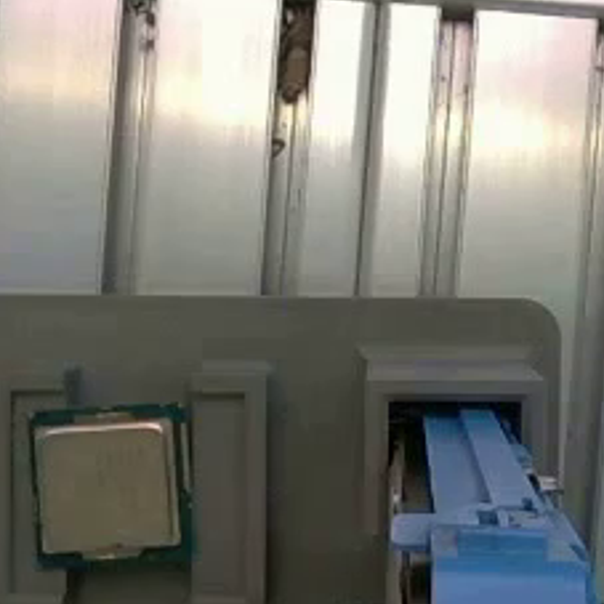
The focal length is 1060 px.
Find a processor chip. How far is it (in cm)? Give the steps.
Location: (105, 464)
Edge pixels: (36, 488), (185, 479)
Apparent size = sqrt((185 - 36)^2 + (488 - 479)^2) = 149 px
Physical size ≈ 3.4 cm
Depth = focal length * physical size / apparent size = 1060 * 3.4 / 149 = 24.2 cm
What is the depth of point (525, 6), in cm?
27.0
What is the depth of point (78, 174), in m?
0.27
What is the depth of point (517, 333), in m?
0.26
